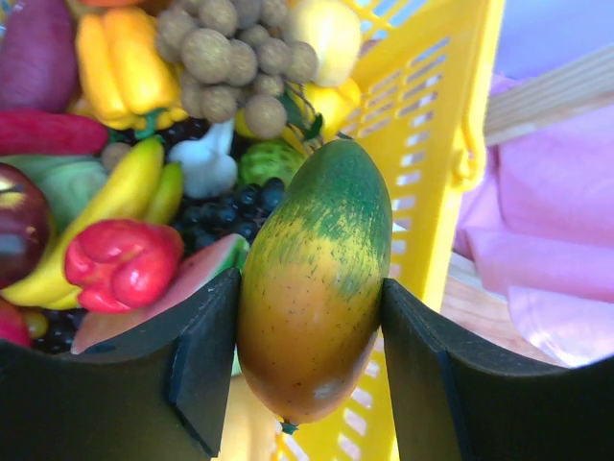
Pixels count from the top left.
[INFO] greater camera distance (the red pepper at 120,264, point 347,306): the red pepper at 120,264
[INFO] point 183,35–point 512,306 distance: 0.330 m
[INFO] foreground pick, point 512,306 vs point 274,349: point 274,349
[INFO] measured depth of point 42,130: 0.241 m
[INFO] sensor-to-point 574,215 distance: 0.413 m
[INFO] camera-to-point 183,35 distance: 0.215 m
